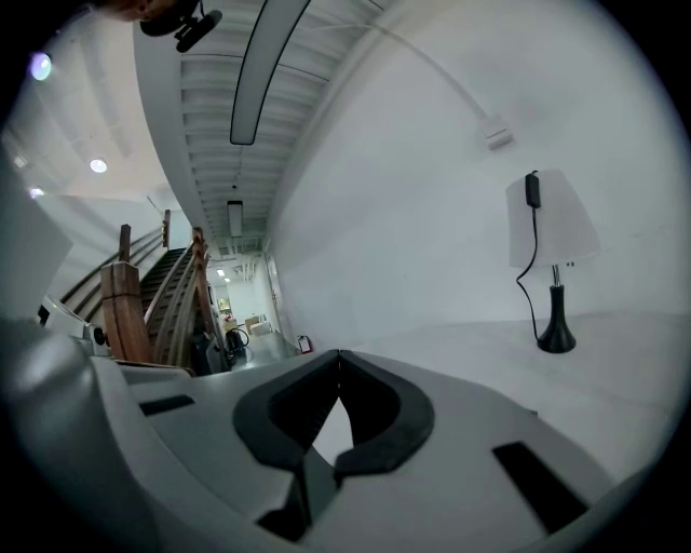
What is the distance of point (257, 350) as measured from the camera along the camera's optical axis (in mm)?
2860

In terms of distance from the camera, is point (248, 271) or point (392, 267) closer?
point (392, 267)

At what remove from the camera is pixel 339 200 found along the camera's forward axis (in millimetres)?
1012

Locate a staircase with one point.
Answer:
(147,300)

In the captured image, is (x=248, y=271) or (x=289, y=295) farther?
(x=248, y=271)

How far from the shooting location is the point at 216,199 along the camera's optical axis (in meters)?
1.98

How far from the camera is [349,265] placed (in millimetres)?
1040

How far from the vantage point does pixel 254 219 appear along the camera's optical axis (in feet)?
9.88

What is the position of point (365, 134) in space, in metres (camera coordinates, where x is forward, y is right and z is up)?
(0.728, 0.116, 0.745)

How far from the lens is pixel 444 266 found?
0.56 m

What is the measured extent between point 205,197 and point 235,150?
0.99 metres

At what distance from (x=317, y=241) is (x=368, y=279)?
2.092 ft

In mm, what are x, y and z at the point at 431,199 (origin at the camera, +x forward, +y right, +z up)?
(548, 331, 276)

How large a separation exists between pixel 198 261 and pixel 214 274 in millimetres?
2209

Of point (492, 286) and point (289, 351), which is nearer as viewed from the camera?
point (492, 286)

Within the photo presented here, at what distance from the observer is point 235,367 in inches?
84.70

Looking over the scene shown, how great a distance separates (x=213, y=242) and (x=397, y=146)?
4040mm

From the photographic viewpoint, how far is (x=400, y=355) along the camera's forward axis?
17.15 inches
